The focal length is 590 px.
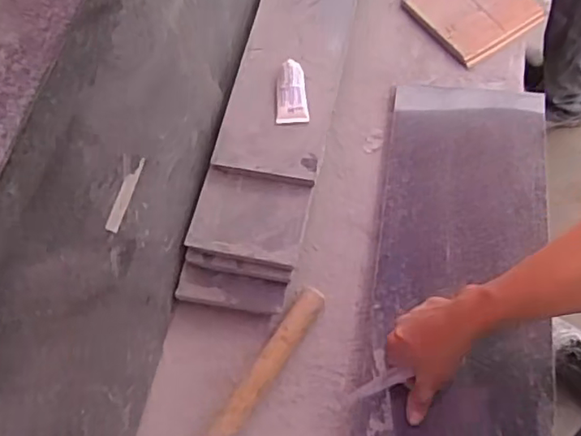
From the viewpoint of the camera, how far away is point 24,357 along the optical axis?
0.491m

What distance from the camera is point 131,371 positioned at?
0.689 metres

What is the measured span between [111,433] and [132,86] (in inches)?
14.84

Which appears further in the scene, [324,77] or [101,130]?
[324,77]

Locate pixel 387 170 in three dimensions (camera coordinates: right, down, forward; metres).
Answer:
(0.141, -0.069, 0.851)

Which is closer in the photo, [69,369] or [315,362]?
[69,369]

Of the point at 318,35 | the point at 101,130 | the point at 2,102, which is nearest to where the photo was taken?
the point at 2,102

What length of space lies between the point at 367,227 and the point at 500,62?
375mm

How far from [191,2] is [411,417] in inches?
21.96

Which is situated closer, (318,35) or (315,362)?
(315,362)

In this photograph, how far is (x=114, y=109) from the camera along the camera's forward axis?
22.60 inches

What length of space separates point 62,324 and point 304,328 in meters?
0.321

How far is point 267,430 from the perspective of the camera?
0.733 meters

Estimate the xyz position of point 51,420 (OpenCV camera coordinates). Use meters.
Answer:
(-0.214, 0.181, 0.544)

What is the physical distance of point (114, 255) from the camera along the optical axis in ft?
2.009

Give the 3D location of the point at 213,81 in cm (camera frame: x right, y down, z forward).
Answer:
(-11.1, -19.5, 84.5)

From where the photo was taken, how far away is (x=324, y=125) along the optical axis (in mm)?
856

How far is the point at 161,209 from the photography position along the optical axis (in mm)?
722

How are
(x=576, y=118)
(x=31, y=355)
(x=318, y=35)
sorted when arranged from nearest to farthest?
(x=31, y=355), (x=318, y=35), (x=576, y=118)

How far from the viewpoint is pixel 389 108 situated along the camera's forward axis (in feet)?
3.050

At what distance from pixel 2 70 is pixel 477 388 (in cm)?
60.8

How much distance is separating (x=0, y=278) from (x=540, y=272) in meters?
0.452

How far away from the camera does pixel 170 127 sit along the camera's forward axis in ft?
2.376
